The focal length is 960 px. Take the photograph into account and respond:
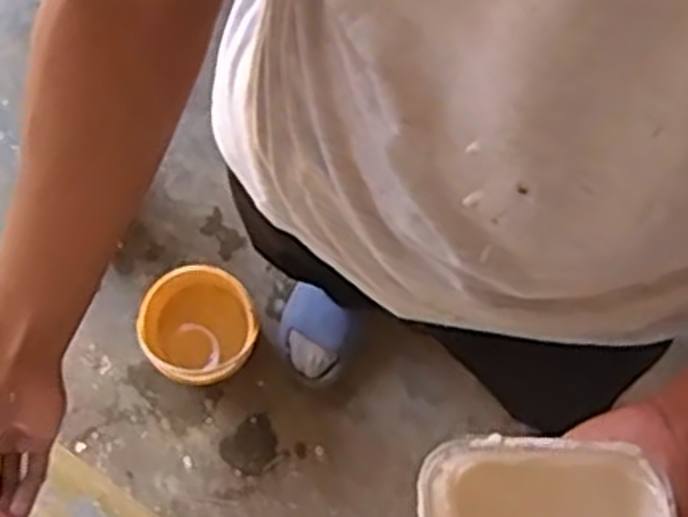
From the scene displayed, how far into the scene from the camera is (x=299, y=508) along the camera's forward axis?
1.409 meters

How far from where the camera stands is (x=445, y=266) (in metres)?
0.480

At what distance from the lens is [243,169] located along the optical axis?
596 mm

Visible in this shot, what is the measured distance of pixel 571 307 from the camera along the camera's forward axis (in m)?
0.513

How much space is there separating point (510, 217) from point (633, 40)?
5.42 inches

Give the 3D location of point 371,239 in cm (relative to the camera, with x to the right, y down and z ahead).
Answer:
(1.3, -1.0, 50.1)

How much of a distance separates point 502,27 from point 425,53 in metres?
0.057

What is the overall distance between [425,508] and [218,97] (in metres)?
0.271

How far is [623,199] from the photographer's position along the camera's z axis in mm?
384

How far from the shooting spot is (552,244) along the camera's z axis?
0.436m

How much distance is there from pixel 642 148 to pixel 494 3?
3.16 inches

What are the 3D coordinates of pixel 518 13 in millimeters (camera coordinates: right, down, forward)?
(53, -76, 304)

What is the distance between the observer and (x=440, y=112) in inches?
15.33

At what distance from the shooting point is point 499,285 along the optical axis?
19.14 inches

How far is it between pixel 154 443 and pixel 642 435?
3.351 ft

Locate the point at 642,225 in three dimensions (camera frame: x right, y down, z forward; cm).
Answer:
(11.9, -1.4, 40.0)

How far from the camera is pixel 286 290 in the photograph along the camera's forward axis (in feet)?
4.879
